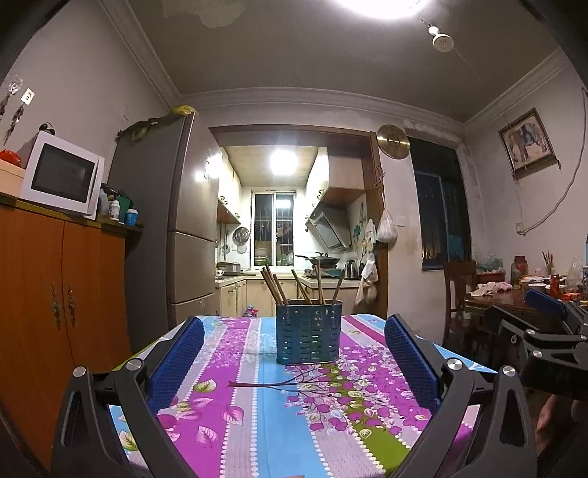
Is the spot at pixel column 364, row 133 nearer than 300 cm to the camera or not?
Yes

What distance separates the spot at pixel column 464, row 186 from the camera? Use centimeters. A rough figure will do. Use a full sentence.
In camera coordinates, the spot at pixel column 464, row 186 has a depth of 196 cm.

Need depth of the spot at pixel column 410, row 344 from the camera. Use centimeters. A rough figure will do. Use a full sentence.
Relative to the camera, the spot at pixel column 410, row 344 sits at a depth of 8 cm.

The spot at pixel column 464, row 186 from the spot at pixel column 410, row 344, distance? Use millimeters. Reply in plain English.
Straight-line distance, the spot at pixel column 464, row 186 to the spot at pixel column 410, row 344: 2778 mm.

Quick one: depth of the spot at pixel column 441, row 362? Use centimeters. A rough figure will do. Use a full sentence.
The z-distance from the camera to the spot at pixel column 441, row 362 is 7 cm.

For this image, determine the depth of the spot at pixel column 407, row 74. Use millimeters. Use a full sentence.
The distance between the lens and the spot at pixel column 407, row 74 is 1337 mm.

